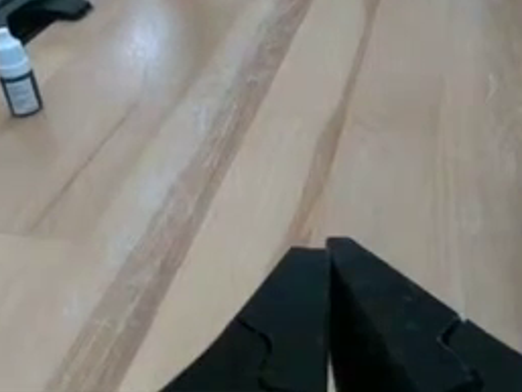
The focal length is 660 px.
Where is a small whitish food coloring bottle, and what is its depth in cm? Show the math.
Location: (17, 76)
Edge pixels: (2, 29), (28, 115)
Size in the image = √((28 - 2)² + (115 - 29)²) = 90 px
Actual size ≈ 4.8 cm
Depth = focal length × actual size / size in the image = 660 × 4.8 / 90 = 35.2 cm
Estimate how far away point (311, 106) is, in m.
0.355
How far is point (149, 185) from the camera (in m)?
0.309
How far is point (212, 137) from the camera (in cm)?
33.9
